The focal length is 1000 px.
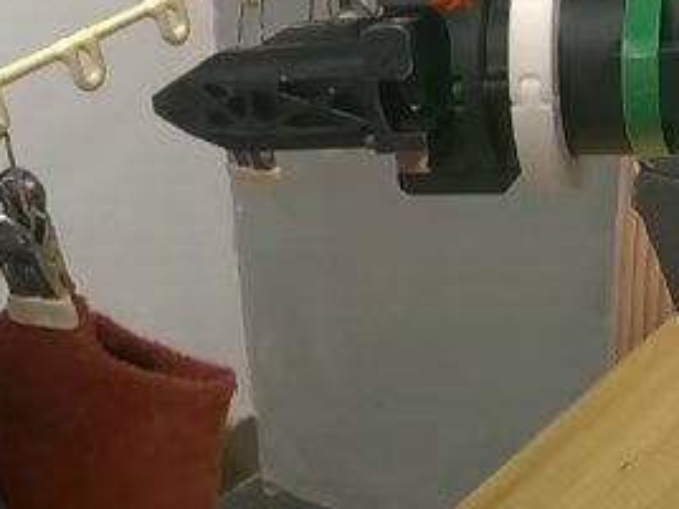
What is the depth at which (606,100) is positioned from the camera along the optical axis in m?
0.241

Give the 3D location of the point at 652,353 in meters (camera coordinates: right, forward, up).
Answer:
(0.170, 0.574, -0.053)

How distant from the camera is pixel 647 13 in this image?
9.12 inches

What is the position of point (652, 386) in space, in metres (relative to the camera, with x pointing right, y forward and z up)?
(0.162, 0.549, -0.068)

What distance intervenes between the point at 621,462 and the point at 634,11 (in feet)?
1.042

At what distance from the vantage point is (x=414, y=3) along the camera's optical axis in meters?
0.254

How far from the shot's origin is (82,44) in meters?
0.258

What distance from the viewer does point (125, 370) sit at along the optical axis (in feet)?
0.982

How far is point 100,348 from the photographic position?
30.0cm

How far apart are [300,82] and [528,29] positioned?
2.34 inches

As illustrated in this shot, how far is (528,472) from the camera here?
496 millimetres

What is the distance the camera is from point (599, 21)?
23.8cm

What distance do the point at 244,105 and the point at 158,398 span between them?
98mm

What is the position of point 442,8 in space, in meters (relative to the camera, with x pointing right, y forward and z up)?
(0.025, 0.251, 0.062)

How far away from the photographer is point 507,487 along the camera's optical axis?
487mm
